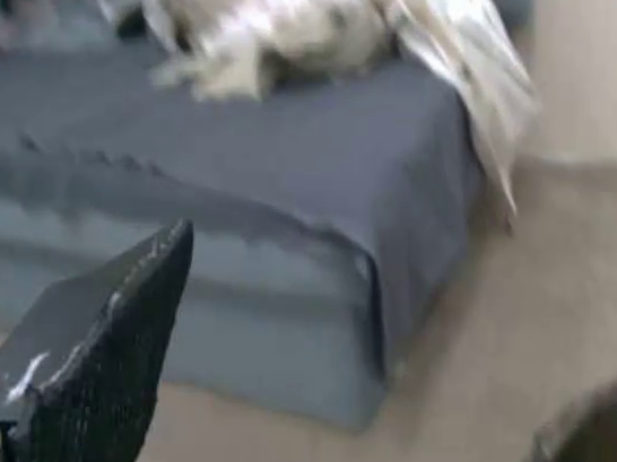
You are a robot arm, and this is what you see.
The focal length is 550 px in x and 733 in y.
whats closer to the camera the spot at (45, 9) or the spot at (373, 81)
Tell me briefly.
The nearer one is the spot at (373, 81).

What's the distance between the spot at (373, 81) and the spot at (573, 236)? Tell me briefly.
~17.7 inches

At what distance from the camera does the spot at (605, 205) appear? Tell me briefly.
Roughly 41.4 inches.

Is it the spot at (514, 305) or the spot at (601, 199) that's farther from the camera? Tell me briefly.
Looks like the spot at (601, 199).

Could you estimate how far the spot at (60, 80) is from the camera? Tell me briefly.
That's 45.6 inches.

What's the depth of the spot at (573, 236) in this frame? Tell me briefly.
Somewhere near 39.3 inches.

